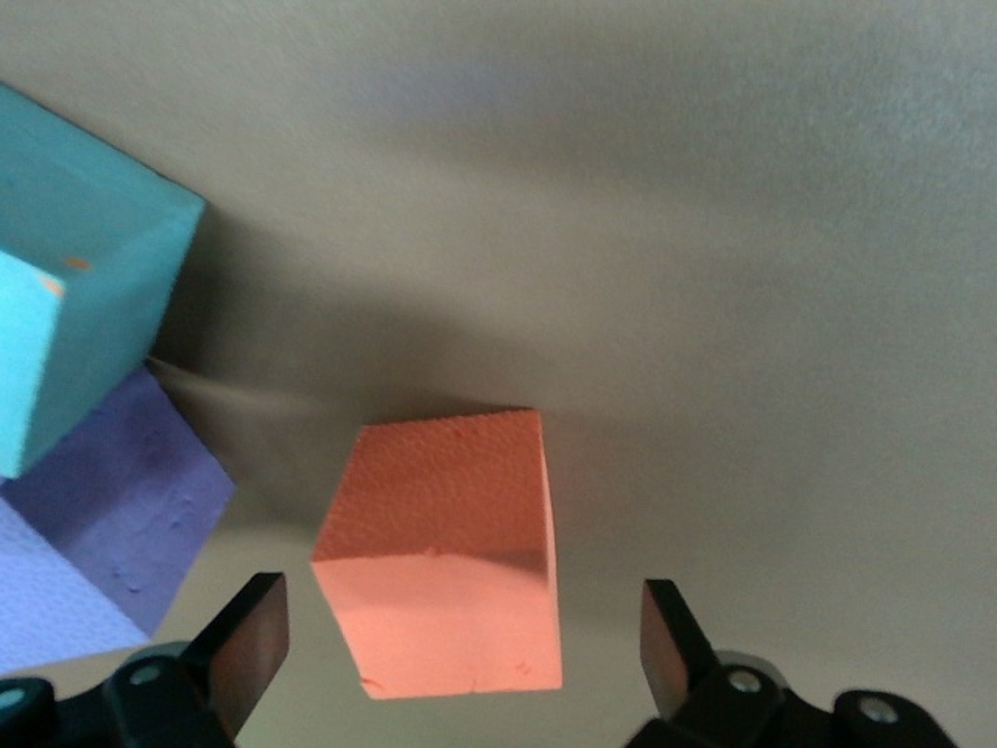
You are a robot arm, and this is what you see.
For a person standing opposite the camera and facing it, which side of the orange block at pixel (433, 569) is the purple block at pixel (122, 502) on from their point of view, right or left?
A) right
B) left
A
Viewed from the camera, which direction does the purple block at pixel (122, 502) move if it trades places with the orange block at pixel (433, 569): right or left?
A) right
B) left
A
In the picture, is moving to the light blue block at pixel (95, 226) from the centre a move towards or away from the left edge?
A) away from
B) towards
B
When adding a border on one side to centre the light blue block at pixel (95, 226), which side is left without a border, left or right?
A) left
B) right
B
